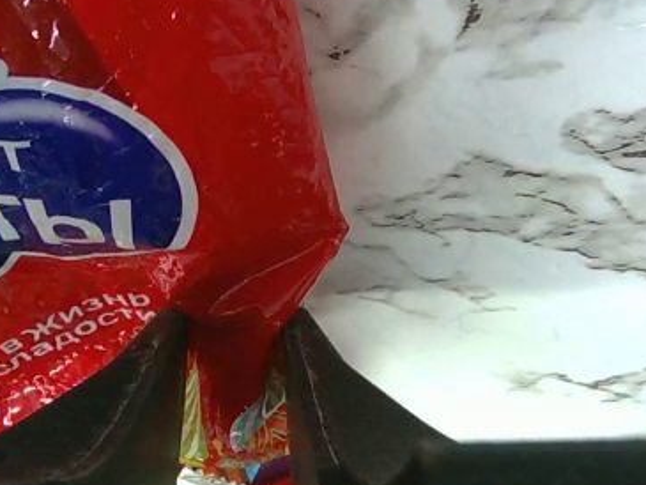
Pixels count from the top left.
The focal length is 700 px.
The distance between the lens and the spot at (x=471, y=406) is 174 millimeters.
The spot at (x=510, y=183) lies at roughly 128 millimeters from the camera.
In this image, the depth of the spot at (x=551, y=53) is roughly 111 millimeters.
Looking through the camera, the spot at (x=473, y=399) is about 172 millimeters away.
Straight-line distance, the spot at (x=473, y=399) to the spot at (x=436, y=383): 10 millimeters.
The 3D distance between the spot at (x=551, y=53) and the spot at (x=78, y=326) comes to 95 millimeters.
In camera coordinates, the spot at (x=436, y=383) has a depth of 171 millimeters.
